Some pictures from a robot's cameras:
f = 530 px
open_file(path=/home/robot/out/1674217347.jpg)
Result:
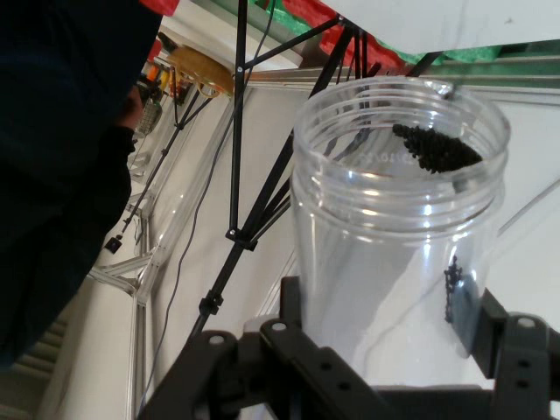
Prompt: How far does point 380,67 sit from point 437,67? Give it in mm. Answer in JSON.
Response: {"result_mm": 183}

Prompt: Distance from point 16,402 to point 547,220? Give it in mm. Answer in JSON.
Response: {"result_mm": 4014}

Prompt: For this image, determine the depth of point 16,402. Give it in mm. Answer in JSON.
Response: {"result_mm": 3770}

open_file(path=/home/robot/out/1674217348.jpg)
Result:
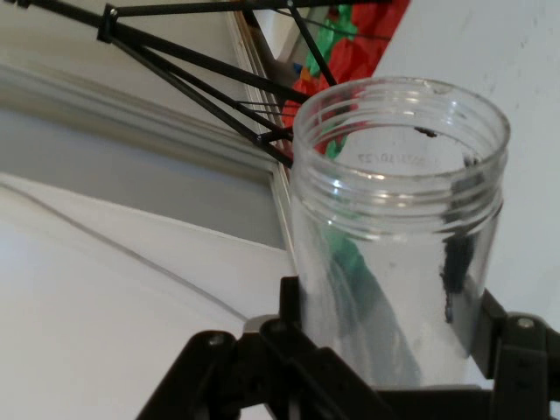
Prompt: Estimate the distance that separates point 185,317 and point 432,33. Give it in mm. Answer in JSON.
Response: {"result_mm": 515}

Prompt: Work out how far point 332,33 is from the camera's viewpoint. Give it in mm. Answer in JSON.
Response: {"result_mm": 1185}

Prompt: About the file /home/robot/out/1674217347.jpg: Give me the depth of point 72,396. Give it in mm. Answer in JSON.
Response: {"result_mm": 3099}

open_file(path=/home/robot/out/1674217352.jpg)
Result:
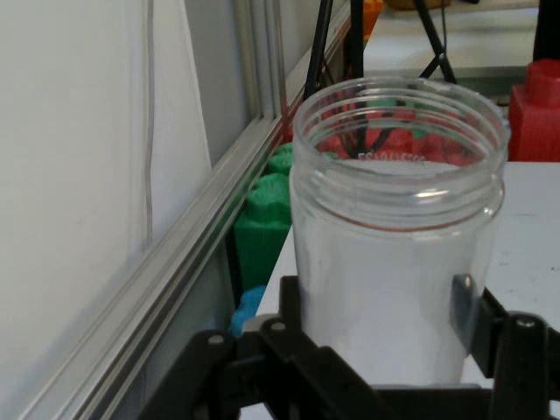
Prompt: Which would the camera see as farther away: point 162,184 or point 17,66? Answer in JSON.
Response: {"result": "point 162,184"}

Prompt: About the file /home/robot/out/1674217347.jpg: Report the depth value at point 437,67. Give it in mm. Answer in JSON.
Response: {"result_mm": 976}

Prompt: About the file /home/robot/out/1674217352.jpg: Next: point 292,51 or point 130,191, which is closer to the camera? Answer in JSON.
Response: {"result": "point 130,191"}

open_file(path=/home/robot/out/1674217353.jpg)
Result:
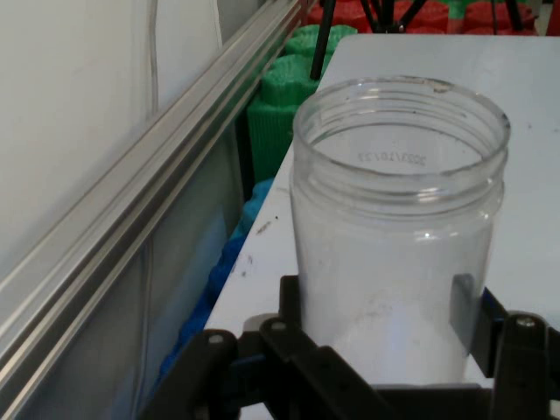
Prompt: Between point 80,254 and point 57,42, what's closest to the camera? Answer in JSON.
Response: {"result": "point 80,254"}

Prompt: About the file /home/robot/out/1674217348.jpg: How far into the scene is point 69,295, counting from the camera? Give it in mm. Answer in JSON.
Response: {"result_mm": 707}

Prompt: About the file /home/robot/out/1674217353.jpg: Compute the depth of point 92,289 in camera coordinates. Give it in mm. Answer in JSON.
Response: {"result_mm": 435}

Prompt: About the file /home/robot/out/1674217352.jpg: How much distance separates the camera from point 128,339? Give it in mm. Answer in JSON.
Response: {"result_mm": 545}

